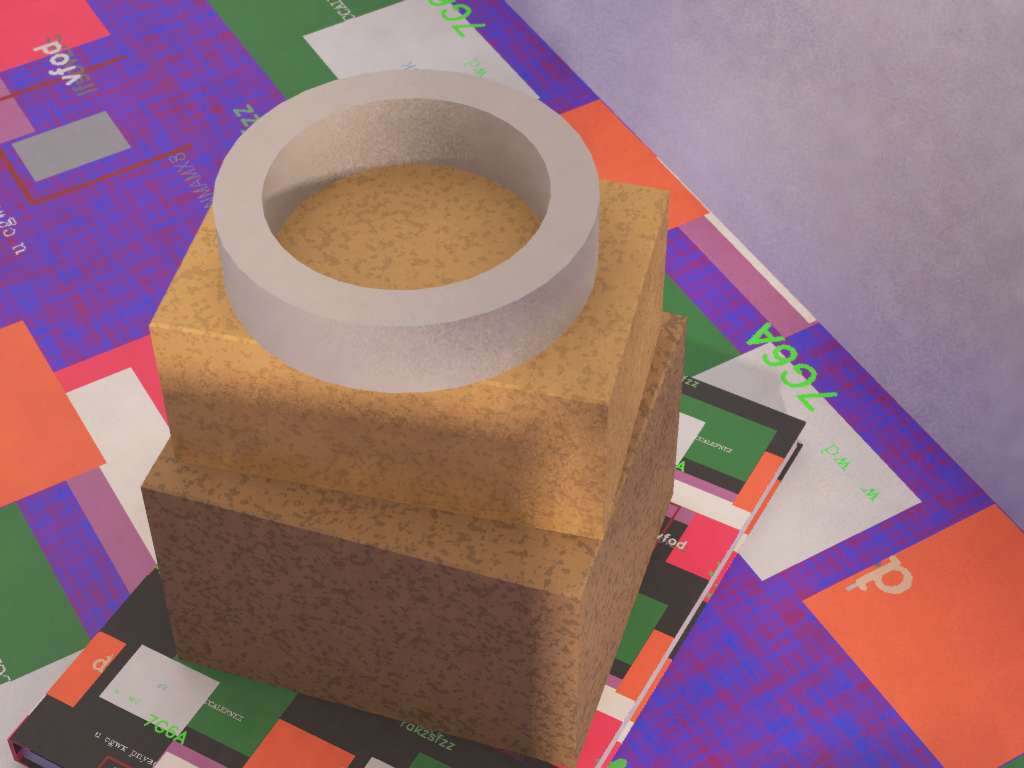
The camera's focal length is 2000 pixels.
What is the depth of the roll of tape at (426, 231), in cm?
51.8
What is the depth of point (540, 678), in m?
0.57
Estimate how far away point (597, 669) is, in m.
0.59
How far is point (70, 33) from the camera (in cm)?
86.5
